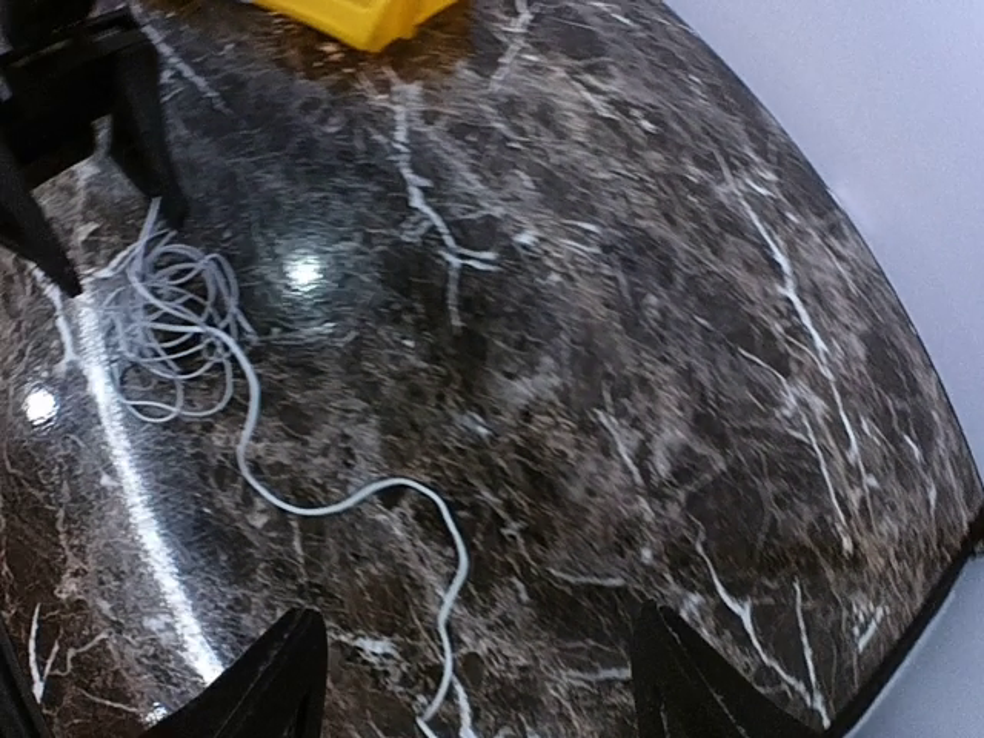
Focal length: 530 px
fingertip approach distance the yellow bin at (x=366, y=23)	31 cm.
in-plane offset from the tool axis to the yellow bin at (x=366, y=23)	8 cm to the left / 17 cm up.
